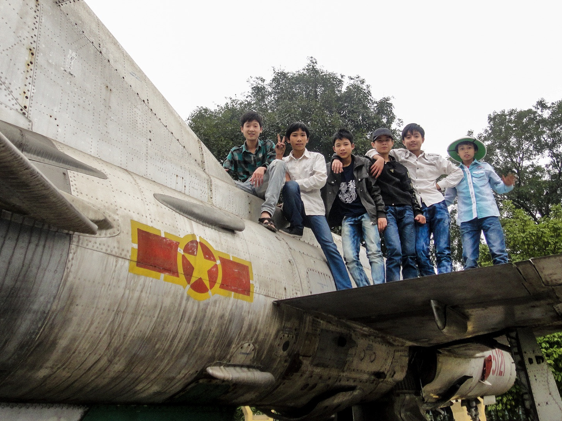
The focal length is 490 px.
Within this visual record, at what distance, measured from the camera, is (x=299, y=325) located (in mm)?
4896

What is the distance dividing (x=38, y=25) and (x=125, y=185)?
138 centimetres

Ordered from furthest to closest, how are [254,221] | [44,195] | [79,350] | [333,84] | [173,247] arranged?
[333,84], [254,221], [173,247], [79,350], [44,195]

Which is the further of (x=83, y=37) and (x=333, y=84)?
(x=333, y=84)

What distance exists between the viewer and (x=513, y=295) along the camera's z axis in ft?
14.5

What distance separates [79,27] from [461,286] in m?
3.93

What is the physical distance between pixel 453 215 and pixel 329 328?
1871 cm

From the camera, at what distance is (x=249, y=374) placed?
4382mm

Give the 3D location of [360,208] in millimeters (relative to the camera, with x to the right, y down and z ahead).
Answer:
(925, -25, 5693)

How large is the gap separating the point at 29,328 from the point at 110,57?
2643 millimetres

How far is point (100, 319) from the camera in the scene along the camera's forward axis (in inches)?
124

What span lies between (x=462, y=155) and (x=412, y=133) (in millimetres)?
702

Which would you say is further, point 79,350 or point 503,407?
point 503,407

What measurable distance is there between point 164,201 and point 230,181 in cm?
173

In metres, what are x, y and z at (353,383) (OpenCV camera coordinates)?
(0.87, 2.08, 5.84)

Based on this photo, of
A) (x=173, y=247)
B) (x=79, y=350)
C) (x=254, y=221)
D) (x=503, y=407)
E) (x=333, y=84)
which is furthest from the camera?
(x=333, y=84)

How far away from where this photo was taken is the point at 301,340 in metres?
4.91

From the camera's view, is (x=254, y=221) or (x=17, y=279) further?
(x=254, y=221)

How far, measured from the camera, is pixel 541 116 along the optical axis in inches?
1091

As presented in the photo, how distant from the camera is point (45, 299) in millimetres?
2854

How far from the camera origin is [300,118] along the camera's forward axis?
18364mm

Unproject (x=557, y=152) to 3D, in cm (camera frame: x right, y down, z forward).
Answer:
(1551, -327, 2708)

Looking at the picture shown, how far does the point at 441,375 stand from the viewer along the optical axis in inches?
285
